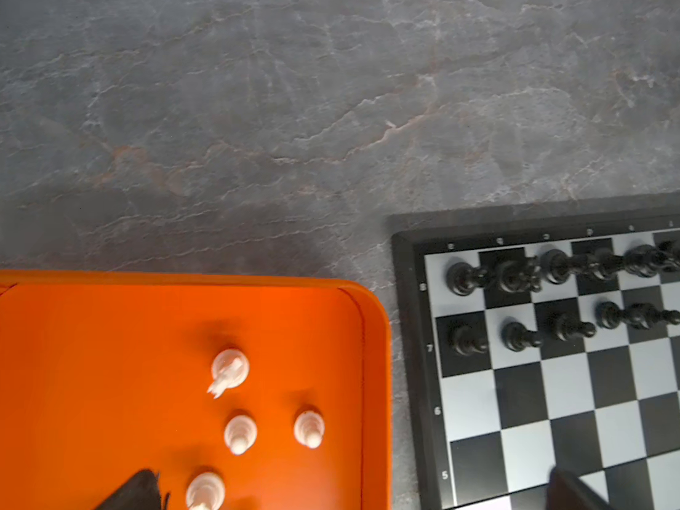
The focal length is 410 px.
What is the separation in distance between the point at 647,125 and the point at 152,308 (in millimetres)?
345

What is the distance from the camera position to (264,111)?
23.8 cm

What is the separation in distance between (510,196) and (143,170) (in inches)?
8.60

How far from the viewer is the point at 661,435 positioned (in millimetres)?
247

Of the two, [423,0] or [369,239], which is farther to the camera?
[423,0]

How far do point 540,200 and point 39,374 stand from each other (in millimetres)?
295

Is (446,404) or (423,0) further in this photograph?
(423,0)

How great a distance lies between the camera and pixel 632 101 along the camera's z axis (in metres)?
0.288

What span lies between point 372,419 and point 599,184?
8.49 inches

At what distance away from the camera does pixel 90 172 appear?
0.219 meters

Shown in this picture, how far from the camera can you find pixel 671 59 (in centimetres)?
29.9

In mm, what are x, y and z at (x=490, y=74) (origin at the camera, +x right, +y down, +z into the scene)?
(100, -111, 269)

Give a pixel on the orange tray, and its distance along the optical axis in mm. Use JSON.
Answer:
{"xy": [56, 389], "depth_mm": 203}

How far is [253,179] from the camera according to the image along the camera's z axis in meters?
0.233

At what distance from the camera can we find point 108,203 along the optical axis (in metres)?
0.219

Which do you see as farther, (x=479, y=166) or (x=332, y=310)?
(x=479, y=166)

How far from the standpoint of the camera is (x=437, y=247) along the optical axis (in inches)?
9.12

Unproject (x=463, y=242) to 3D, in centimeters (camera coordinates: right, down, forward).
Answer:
(7.2, -0.6, 23.5)
